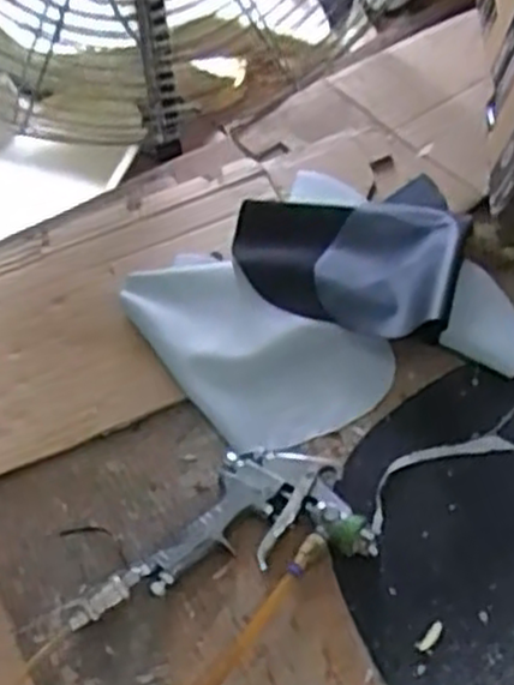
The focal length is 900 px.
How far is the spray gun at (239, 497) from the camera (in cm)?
70.9
